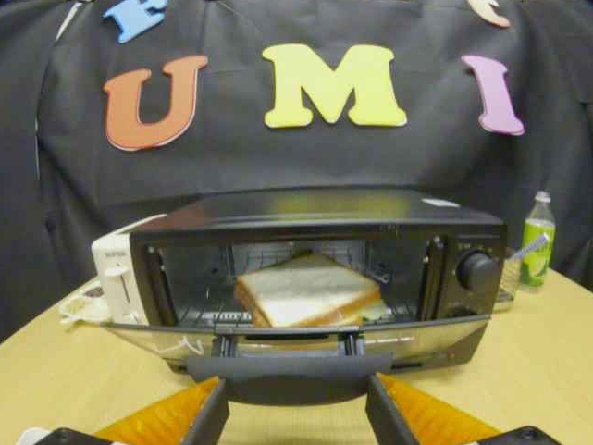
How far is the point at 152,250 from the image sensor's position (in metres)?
0.237

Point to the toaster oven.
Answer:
(320, 270)

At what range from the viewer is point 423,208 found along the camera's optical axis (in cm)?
27.3

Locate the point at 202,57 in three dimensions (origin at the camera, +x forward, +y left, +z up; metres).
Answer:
(0.680, 0.249, 0.528)

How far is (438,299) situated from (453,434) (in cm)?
17.4

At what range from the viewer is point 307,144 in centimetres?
67.9

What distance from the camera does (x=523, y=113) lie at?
65.0cm

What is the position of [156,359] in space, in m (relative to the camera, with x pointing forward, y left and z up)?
(0.297, 0.169, -0.178)

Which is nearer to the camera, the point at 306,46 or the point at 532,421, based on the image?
the point at 532,421

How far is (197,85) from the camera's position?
2.226 feet

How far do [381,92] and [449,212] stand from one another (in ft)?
1.870

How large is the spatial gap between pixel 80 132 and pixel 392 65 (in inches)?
33.97

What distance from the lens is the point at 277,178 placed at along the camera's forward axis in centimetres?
67.5

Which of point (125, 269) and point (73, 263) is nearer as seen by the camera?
point (125, 269)

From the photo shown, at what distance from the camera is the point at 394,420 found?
8.6 centimetres

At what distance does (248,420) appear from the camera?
8.13 inches

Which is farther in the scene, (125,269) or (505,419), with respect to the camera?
(125,269)

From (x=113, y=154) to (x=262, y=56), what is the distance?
1.562 feet
